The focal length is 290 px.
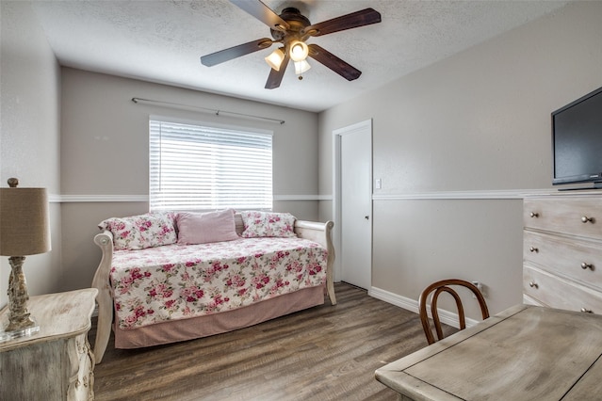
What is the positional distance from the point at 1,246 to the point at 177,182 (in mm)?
2317

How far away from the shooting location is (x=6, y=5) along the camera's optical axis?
59.8 inches

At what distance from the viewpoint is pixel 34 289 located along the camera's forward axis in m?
1.96

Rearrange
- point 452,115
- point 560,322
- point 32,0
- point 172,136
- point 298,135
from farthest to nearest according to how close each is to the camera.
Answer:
point 298,135 → point 172,136 → point 452,115 → point 32,0 → point 560,322

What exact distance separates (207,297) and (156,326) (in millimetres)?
401

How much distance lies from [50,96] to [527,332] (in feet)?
10.9

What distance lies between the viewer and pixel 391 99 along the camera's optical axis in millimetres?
3104

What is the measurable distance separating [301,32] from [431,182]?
1756 millimetres

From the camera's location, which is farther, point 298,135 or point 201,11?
point 298,135

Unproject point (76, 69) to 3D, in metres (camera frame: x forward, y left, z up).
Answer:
(2.79, 2.17, 1.27)

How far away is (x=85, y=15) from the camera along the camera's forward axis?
6.55 feet

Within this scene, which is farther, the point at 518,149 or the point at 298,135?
the point at 298,135

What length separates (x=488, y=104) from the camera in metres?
2.29

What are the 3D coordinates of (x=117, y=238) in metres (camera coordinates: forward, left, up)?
(2.61, 1.67, -0.35)

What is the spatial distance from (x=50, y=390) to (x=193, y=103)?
9.67 feet

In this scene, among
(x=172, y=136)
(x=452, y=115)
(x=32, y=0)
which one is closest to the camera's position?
(x=32, y=0)

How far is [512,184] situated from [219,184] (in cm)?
292

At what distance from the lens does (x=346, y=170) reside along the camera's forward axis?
385 centimetres

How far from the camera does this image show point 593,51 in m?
1.76

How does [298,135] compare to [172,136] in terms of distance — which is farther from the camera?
[298,135]

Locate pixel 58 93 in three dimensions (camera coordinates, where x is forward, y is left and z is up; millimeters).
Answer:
(2655, 2233, 986)

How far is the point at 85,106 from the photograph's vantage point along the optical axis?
2.82 meters

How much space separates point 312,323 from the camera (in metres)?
2.60
